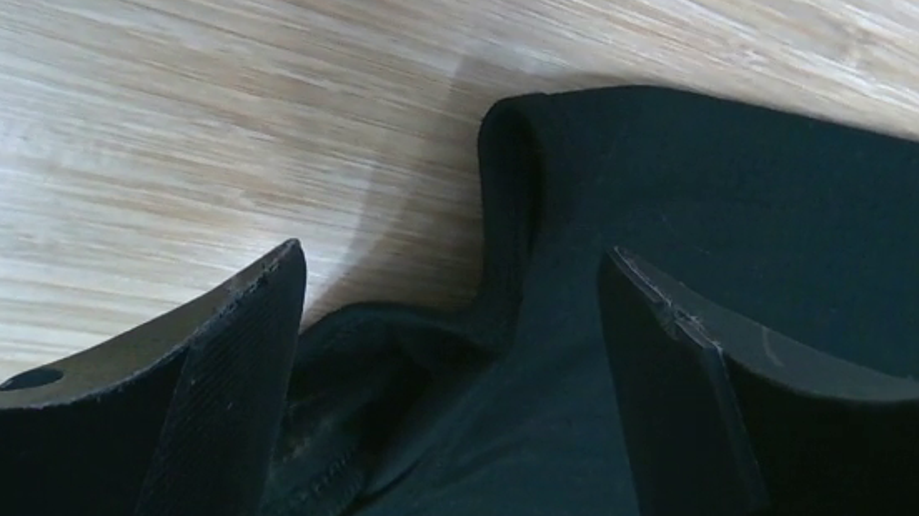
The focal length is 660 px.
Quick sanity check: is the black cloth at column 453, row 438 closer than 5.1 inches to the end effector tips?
yes
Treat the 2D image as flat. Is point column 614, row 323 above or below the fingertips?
below
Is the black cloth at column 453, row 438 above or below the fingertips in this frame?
below
